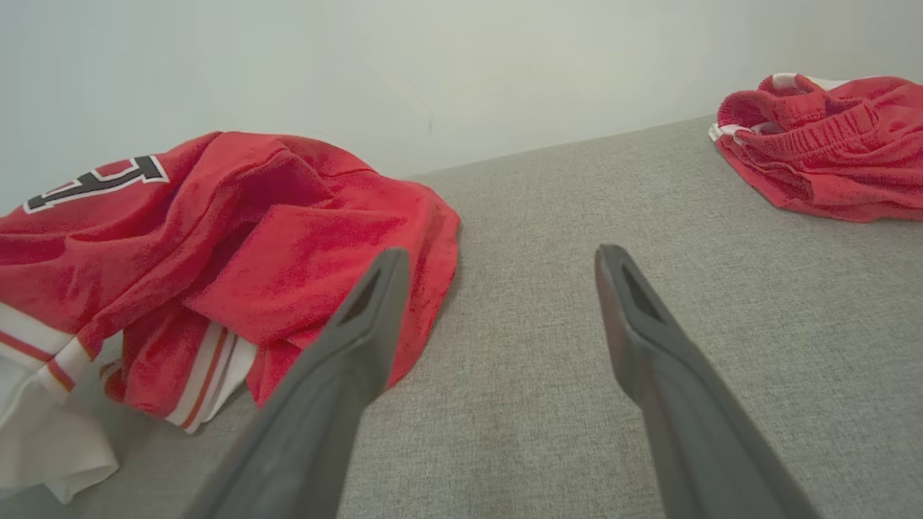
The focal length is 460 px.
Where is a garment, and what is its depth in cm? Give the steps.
Position in the image: (201, 248)
Edges: (121, 163), (211, 415)
Size in pixels = √((211 − 121)² + (415 − 163)²) = 268 px
Actual size ≈ 13.3 cm
Distance = focal length × actual size ÷ size in pixels = 460 × 13.3 ÷ 268 = 22.8 cm
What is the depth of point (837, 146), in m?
0.247
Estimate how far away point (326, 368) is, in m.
0.076
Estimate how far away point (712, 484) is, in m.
0.063
